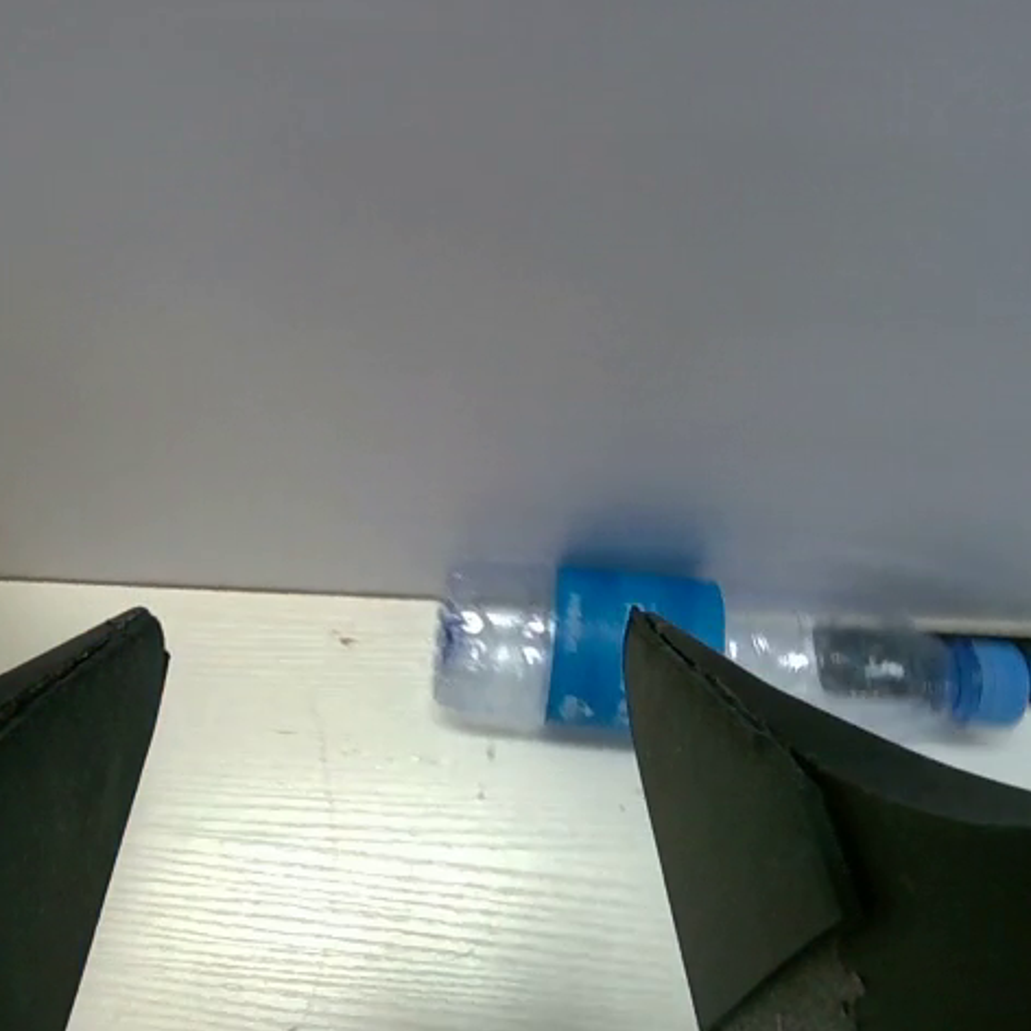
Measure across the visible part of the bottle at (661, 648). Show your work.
Real span ~ 23.2 cm
Endpoints: (440, 648), (1014, 648)
Apparent span = 1014 - 440 = 574 px
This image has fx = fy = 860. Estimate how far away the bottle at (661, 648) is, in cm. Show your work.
Depth = focal length * real span / apparent span = 860 * 23.2 / 574 = 34.8 cm
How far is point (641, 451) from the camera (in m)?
0.280
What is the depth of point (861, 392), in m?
0.246
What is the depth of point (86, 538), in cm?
36.9
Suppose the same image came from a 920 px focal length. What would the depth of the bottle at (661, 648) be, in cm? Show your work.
Depth = focal length * real span / apparent span = 920 * 23.2 / 574 = 37.2 cm
